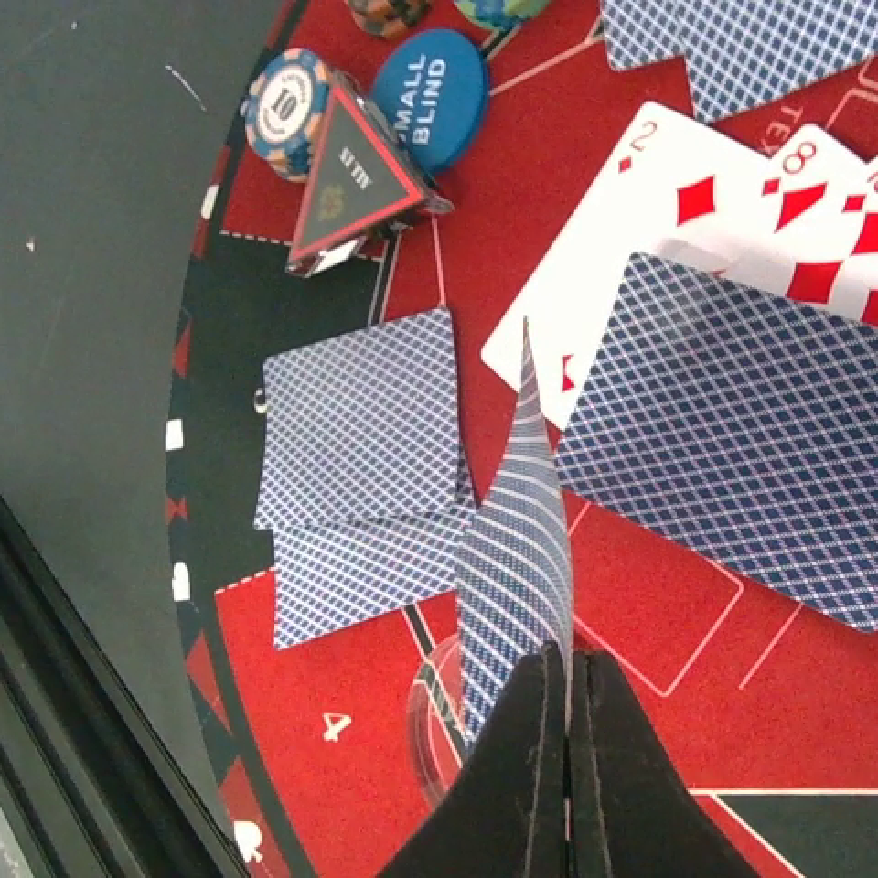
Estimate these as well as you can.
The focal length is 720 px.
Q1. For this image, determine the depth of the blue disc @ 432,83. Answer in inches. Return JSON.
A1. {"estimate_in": 8.9}

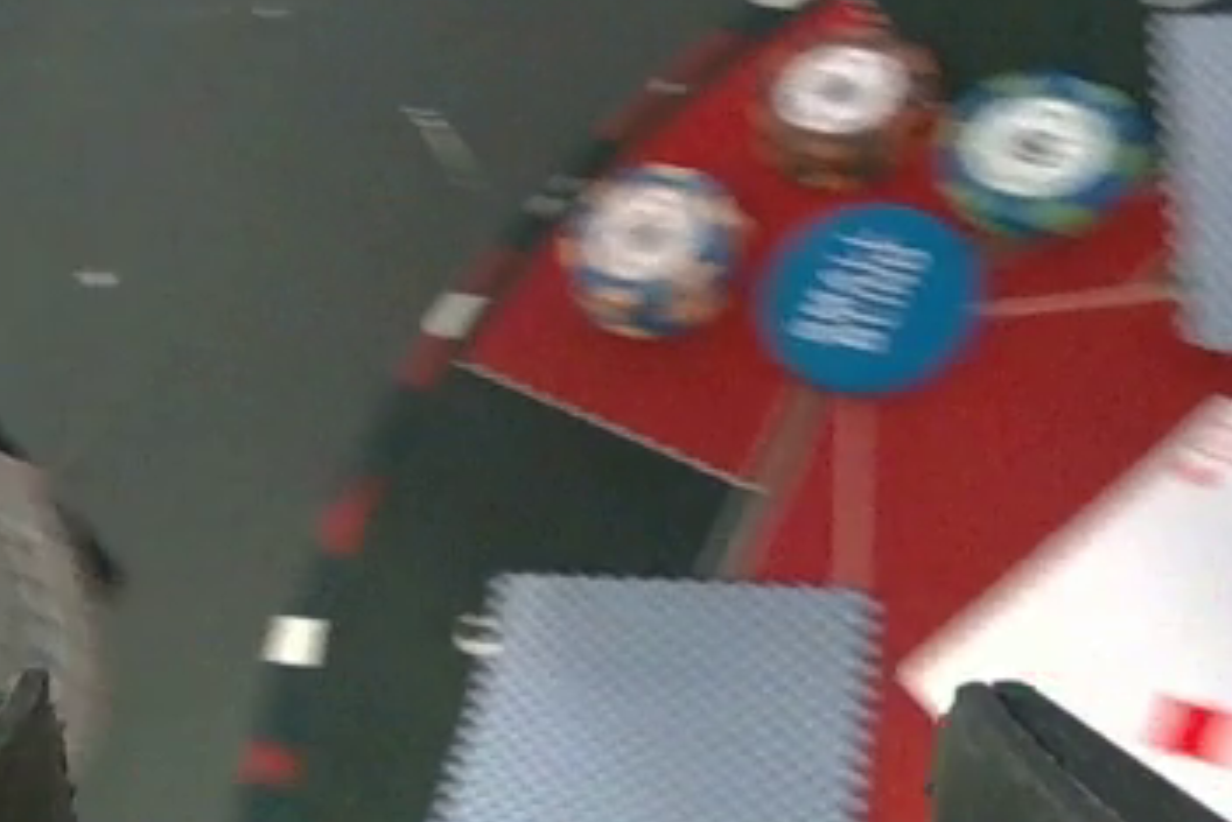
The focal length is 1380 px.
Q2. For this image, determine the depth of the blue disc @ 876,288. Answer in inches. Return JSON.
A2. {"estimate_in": 12.2}

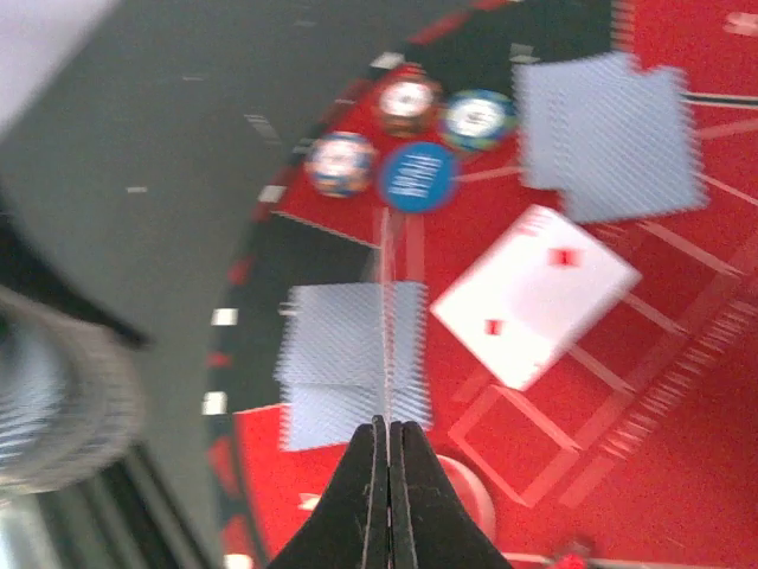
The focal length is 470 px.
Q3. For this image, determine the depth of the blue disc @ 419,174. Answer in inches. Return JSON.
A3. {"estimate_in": 11.5}

